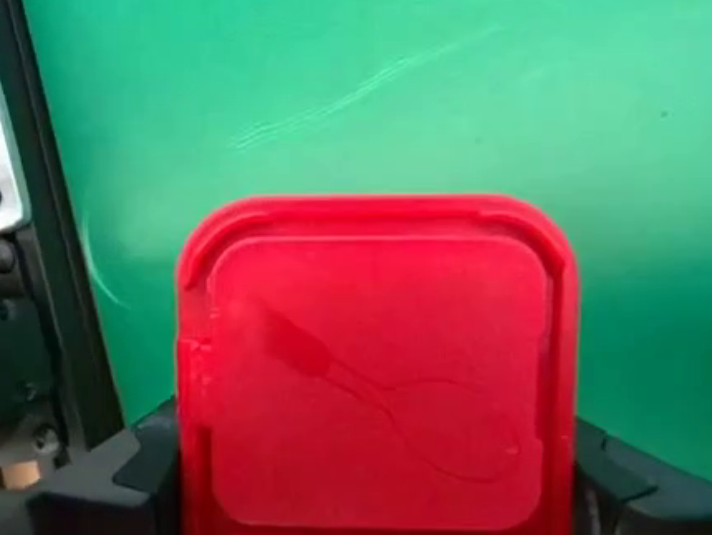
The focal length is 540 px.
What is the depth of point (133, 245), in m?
0.17
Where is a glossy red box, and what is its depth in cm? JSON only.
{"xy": [373, 386], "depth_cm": 6.2}
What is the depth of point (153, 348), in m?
0.17
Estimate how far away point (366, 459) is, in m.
0.06
